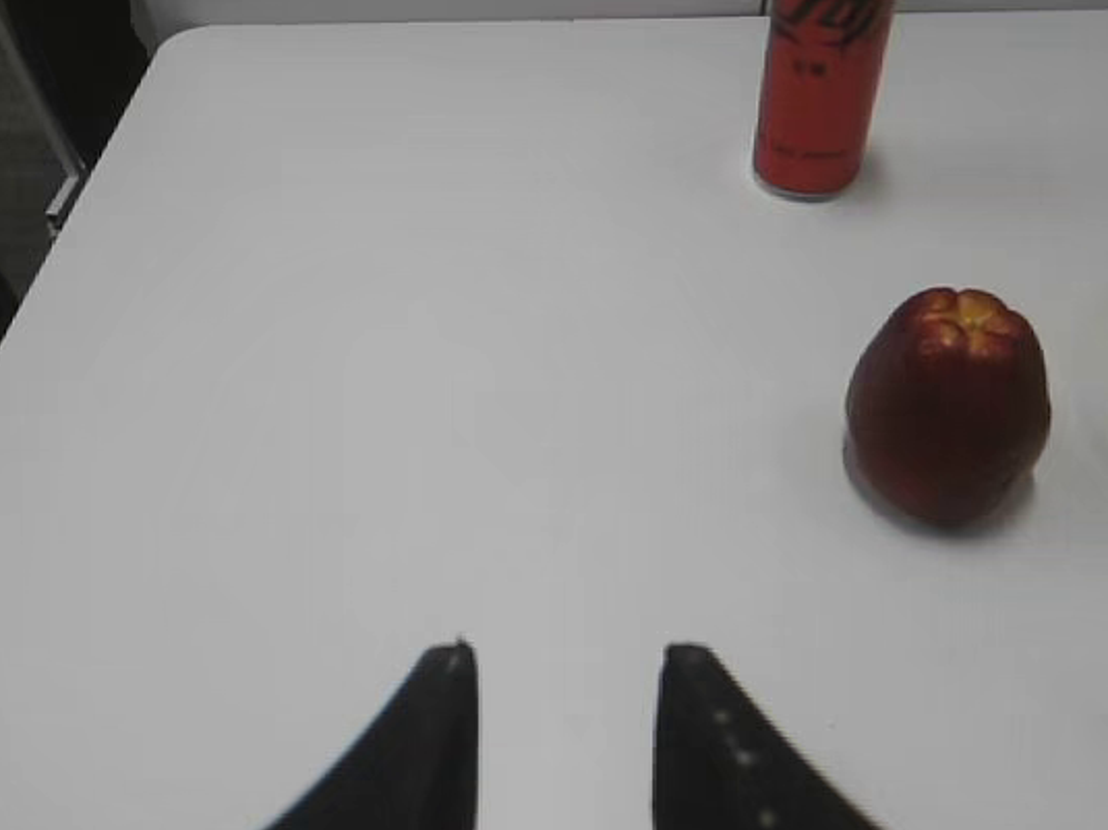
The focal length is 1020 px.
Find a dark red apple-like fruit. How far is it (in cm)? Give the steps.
Pixel: (949, 406)
Opposite edges: (894, 518), (1002, 303)
Span in pixels = √((1002 - 894)² + (518 - 303)²) = 241 px
Physical span ≈ 8.8 cm
Depth = focal length × physical span / span in pixels = 1020 × 8.8 / 241 = 37.2 cm
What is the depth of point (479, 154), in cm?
54.1
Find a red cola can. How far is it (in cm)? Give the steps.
Pixel: (825, 85)
Opposite edges: (763, 82), (876, 96)
Span in pixels = √((876 - 763)² + (96 - 82)²) = 114 px
Physical span ≈ 5.2 cm
Depth = focal length × physical span / span in pixels = 1020 × 5.2 / 114 = 46.5 cm
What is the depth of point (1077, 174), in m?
0.521
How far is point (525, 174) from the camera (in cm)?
52.9
